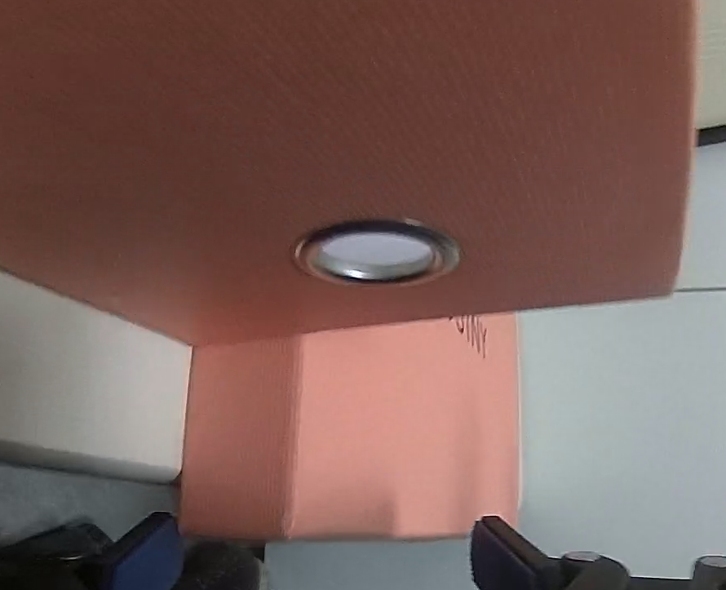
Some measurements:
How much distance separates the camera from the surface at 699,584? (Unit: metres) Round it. 0.08 m
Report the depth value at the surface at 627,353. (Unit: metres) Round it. 0.59 m
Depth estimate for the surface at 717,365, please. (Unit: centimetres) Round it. 56 cm
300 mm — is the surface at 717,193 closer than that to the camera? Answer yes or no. no
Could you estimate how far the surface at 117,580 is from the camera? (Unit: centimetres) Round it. 9 cm
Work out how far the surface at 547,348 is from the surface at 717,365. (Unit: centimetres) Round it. 19 cm
